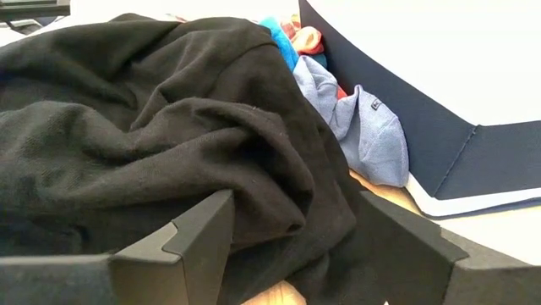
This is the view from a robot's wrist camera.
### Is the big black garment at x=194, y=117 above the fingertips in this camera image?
Yes.

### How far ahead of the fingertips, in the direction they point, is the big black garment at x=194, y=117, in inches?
Close to 1.3in.

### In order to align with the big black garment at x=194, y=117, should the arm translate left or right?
Looks like left.

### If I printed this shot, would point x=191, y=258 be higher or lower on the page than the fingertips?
In the shot, point x=191, y=258 appears lower than the fingertips.

